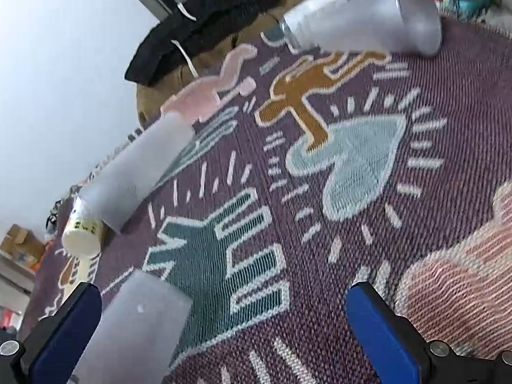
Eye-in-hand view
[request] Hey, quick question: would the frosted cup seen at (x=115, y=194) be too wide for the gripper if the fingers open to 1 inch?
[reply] yes
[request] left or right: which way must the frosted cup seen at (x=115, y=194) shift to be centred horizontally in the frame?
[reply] right
